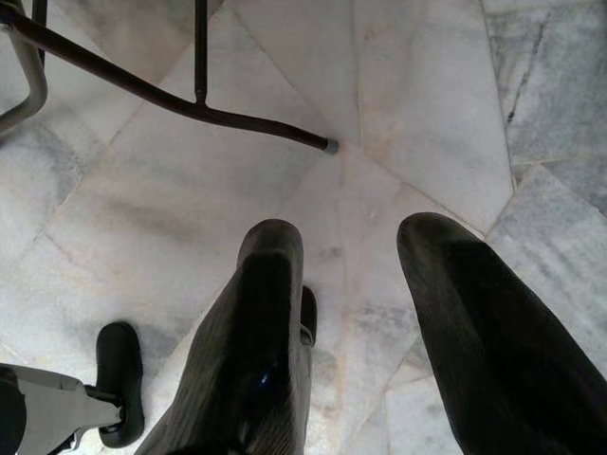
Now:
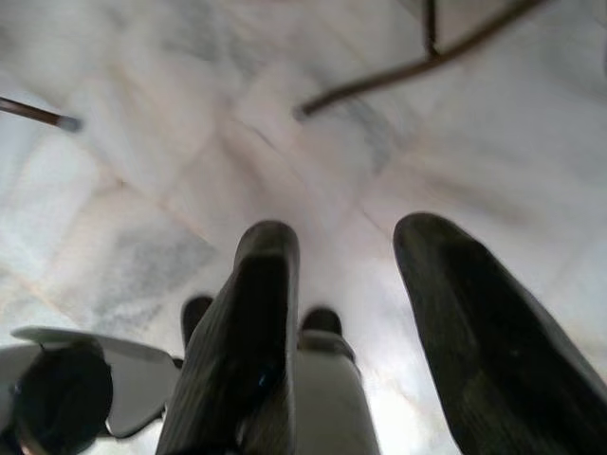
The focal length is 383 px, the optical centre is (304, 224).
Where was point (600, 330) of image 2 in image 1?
out of view
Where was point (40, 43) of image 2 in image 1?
hidden
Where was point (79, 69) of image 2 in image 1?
hidden
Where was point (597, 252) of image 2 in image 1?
out of view
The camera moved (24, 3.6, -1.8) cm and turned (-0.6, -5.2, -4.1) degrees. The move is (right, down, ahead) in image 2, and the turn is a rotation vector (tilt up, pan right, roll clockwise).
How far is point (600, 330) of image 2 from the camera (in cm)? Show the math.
Same point in image 1: out of view, so can't triangulate
Depth by eye ≈ 60.1 cm
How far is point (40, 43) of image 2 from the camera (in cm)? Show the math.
Same point in image 1: hidden, so can't triangulate
Depth by eye ≈ 83.3 cm
